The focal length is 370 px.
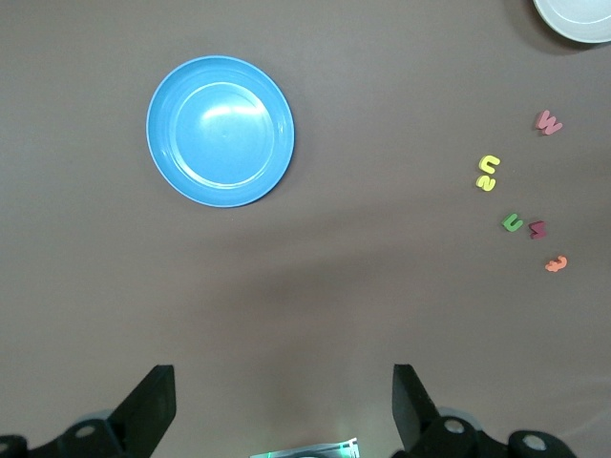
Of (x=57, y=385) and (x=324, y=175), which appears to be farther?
(x=57, y=385)

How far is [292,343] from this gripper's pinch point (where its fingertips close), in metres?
0.451

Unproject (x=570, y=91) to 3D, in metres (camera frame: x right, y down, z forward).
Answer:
(0.370, -0.201, 0.518)

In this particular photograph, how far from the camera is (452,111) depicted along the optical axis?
519mm

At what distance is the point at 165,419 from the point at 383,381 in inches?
21.41

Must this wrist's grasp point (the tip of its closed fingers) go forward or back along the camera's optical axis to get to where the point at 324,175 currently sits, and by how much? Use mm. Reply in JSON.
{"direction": "forward", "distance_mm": 370}

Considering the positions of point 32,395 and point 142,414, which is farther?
point 32,395

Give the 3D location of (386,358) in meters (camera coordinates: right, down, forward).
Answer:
(0.129, 0.208, 0.612)

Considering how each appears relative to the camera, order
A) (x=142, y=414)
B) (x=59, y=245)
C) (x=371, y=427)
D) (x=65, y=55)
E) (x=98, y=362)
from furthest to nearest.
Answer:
(x=371, y=427), (x=98, y=362), (x=59, y=245), (x=65, y=55), (x=142, y=414)

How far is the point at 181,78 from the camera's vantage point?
486 mm

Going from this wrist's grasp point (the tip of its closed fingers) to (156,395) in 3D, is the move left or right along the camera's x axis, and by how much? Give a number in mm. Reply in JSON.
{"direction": "left", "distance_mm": 44}

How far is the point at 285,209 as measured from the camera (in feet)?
1.788

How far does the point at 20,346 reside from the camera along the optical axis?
586mm

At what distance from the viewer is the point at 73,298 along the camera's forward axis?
0.569 m

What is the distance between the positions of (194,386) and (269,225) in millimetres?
306

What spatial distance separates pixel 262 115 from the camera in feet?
1.657

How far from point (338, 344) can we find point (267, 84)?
409mm

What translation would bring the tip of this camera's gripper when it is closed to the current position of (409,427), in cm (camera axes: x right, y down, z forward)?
(4.4, 0.4, -4.0)

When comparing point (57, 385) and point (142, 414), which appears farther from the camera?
point (57, 385)

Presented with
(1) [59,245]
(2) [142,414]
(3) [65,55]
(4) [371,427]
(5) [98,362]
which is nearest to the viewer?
(2) [142,414]

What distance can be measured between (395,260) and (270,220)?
0.658 feet

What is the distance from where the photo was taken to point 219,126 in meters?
0.507

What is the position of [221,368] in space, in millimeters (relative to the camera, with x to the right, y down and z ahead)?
(-144, 223, 607)

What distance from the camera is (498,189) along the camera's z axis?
21.62 inches

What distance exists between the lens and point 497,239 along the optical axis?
0.568m

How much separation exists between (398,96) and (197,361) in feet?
1.677

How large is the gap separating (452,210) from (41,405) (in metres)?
0.739
